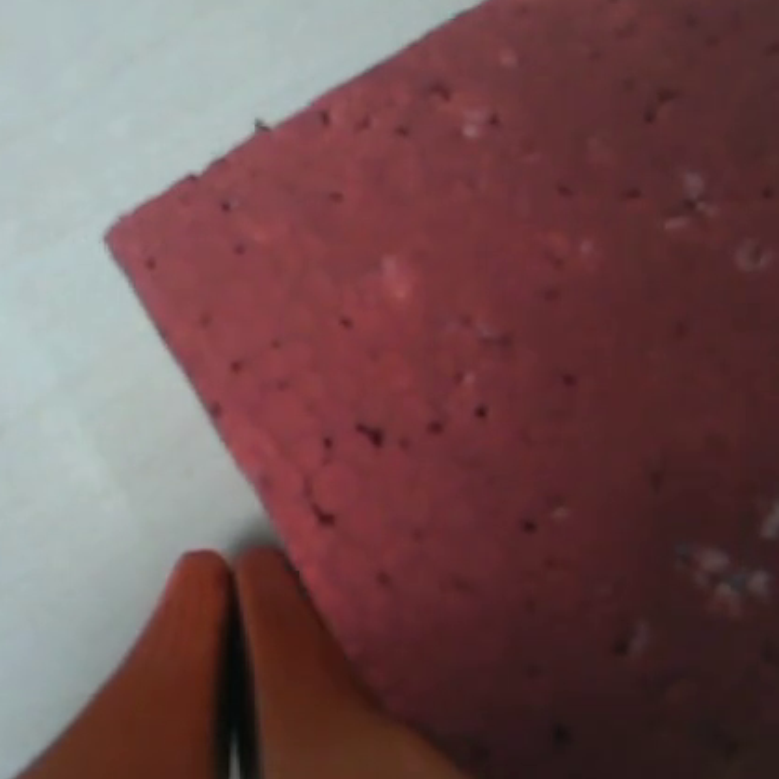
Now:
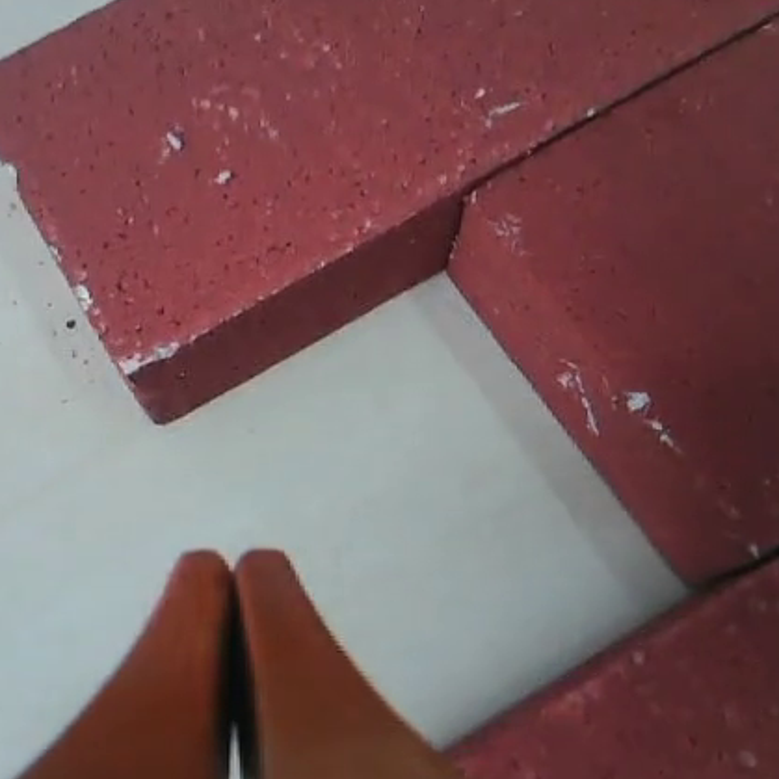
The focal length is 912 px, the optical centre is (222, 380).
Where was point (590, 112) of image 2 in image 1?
out of view
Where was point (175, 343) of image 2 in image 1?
out of view
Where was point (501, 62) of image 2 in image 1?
out of view
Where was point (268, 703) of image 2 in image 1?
on the gripper
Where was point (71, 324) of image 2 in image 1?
out of view
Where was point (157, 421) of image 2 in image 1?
out of view
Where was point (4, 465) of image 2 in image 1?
out of view
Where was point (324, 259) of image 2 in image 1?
out of view
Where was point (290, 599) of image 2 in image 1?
on the gripper
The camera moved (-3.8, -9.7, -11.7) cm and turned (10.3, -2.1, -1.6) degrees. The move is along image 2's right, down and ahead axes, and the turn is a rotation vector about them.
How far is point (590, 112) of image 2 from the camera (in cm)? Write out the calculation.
In image 1: out of view, so can't triangulate
Estimated depth: about 26.7 cm
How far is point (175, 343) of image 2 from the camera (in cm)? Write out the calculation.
In image 1: out of view, so can't triangulate
Estimated depth: about 25.5 cm
